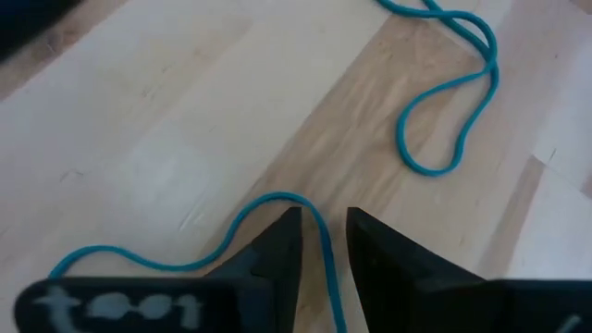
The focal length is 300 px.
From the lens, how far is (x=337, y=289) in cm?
10.5

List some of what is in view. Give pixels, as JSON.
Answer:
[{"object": "teal band", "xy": [444, 102]}, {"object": "teal strand", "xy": [277, 196]}]

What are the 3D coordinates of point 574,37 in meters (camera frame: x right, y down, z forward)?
(0.145, -0.069, 0.156)

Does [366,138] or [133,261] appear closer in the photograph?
[133,261]

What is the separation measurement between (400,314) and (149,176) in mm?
88

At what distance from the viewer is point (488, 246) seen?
0.119m

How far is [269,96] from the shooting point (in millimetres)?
118

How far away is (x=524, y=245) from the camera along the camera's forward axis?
0.122 m

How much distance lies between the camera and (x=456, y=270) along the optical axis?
0.208 feet

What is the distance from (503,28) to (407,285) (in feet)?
0.501

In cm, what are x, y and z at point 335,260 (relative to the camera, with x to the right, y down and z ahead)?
(1.3, 3.2, 10.7)

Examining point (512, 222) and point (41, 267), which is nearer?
point (41, 267)

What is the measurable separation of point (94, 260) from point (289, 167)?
2.76 inches

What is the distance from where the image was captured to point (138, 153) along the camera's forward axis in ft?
0.341

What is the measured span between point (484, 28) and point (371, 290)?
5.47 inches

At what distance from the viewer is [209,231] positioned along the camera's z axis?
10.2cm

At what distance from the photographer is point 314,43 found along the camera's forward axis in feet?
0.417

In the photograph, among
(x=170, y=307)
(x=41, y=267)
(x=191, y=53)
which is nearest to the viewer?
(x=170, y=307)
